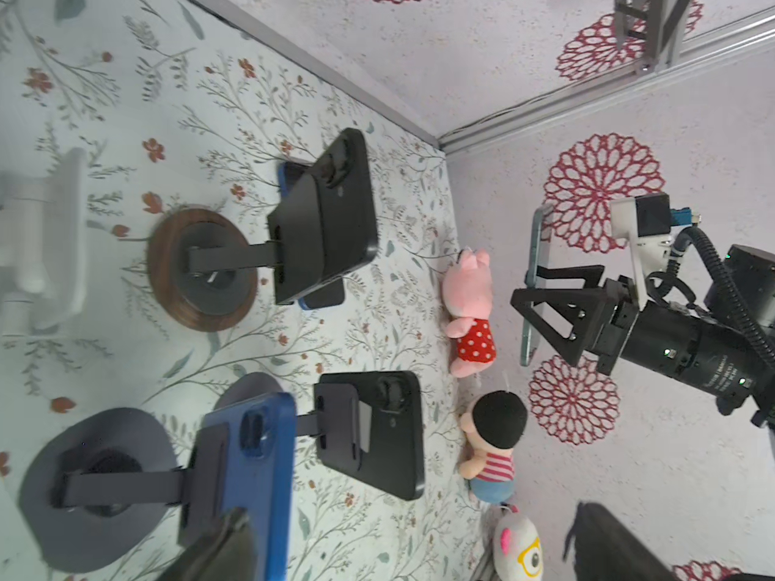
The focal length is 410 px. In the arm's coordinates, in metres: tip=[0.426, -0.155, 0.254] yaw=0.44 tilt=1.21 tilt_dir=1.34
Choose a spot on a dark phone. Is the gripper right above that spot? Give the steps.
Dark phone: at (390, 468)
Where the gripper would land: (9, 491)
Gap right in the picture ~ 0.138 m
Gap up in the picture ~ 0.008 m
Picture right, in the arm's axes = (cos(yaw), sin(yaw)) = (cos(0.44), sin(0.44)) = (0.905, 0.426)
Picture up, in the arm's axes = (-sin(yaw), cos(yaw)) = (-0.426, 0.905)
Move = gap right * picture right + gap up * picture up = 0.138 * (0.905, 0.426) + 0.008 * (-0.426, 0.905) = (0.121, 0.066) m
Goal = tip + move = (0.426, -0.155) + (0.121, 0.066) = (0.547, -0.089) m
Length of the move = sqrt(0.121**2 + 0.066**2) = 0.138 m
Lined up (within 0.02 m)? 0.138 >= 0.02, so no
